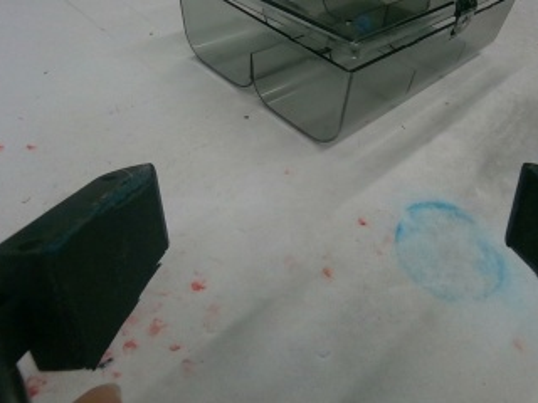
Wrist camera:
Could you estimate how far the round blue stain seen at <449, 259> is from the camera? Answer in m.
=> 0.148 m
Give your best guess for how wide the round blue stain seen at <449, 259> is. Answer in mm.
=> 45 mm
